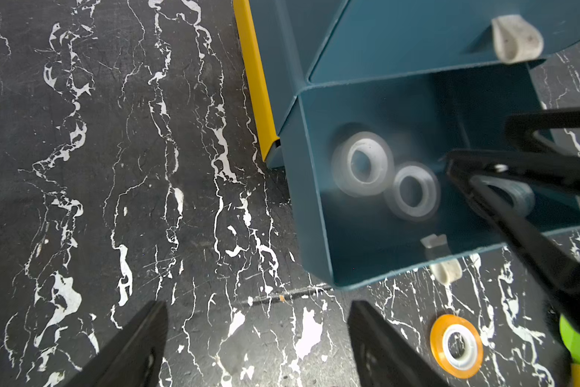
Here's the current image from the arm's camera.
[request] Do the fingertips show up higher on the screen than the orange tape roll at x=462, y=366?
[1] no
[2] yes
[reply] 2
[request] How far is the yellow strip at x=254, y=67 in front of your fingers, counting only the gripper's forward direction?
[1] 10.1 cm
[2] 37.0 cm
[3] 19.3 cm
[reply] 3
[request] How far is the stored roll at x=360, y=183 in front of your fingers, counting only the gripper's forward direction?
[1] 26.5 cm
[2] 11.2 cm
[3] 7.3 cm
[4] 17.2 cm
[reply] 2
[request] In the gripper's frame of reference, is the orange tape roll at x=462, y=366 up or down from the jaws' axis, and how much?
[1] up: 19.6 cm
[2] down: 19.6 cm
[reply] 2
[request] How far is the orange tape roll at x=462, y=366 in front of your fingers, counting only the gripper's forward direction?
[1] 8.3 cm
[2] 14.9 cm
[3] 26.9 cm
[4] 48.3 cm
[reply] 1
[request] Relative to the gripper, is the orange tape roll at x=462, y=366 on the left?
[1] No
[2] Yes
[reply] 1
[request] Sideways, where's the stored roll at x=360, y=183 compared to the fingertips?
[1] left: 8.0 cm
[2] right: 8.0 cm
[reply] 2
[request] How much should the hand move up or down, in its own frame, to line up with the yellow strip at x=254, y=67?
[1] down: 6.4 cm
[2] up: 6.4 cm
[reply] 2
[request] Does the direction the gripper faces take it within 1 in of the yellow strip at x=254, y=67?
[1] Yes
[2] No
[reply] 2
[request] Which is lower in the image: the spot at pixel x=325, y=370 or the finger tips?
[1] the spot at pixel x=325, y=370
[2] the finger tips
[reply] 1
